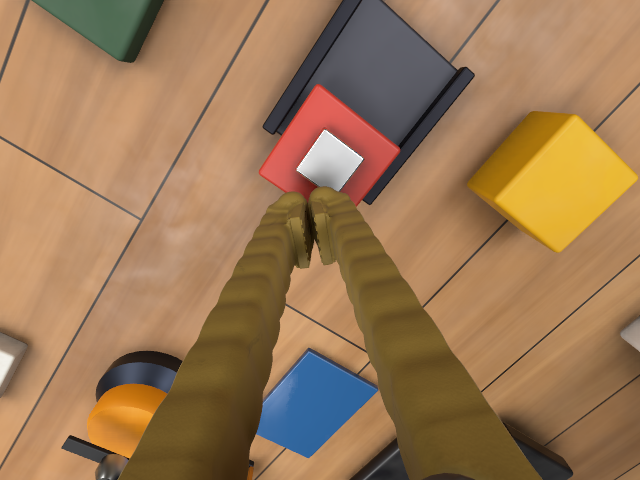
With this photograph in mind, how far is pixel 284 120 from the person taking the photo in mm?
277

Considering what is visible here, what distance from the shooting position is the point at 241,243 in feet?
1.101

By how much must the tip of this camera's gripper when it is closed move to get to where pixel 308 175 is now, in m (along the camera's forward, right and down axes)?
(0.014, -0.002, -0.033)

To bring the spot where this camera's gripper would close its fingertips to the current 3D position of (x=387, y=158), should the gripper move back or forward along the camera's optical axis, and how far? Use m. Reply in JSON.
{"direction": "forward", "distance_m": 0.021}

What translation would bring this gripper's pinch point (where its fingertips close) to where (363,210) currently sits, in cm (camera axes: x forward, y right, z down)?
(9.3, 4.6, -1.5)

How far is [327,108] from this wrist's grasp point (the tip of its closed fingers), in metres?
0.078

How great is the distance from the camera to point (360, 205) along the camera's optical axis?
32.5cm

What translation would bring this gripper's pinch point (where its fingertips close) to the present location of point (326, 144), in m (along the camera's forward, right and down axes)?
(0.006, 0.010, -0.053)

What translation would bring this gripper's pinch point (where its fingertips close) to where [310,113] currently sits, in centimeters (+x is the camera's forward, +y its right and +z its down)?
(0.7, -0.1, -7.4)

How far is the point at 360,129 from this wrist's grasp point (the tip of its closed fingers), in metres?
0.074

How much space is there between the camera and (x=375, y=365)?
11.5 cm

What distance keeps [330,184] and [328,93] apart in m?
0.061

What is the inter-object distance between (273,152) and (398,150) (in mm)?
90

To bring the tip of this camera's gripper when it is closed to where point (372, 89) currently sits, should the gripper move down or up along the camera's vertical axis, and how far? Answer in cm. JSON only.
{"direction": "up", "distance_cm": 10.3}

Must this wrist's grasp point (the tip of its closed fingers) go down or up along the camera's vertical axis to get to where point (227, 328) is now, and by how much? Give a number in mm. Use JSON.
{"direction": "down", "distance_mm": 41}

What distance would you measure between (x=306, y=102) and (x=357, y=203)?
0.266ft

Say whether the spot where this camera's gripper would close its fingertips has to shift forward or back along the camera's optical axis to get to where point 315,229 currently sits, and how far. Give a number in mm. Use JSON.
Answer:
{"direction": "back", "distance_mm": 26}

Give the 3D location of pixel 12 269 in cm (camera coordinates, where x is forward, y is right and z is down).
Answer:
(33.8, -29.7, 2.8)

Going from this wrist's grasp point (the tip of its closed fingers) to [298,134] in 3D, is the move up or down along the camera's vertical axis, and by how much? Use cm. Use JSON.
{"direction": "up", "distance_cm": 6.1}

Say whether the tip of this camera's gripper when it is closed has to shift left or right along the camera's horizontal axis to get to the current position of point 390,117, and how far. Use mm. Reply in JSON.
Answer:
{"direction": "right", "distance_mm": 62}
